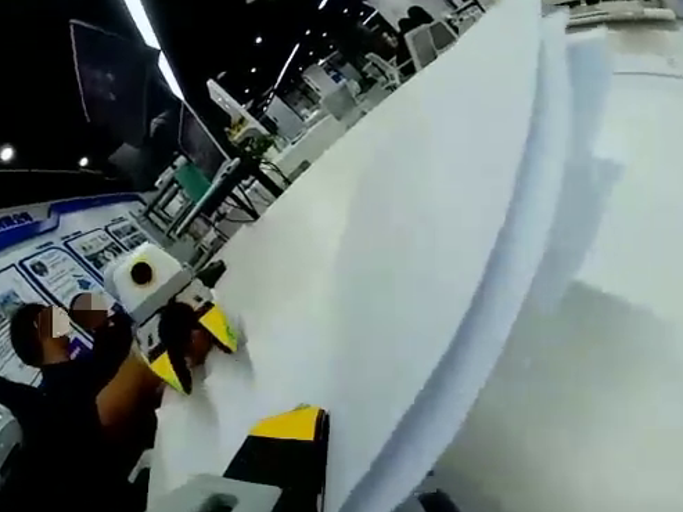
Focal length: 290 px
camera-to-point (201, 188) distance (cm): 152.2
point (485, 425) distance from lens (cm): 7.6
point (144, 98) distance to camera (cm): 65.2
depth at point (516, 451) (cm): 6.1
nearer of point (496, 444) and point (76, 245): point (496, 444)
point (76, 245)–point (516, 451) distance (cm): 327.4
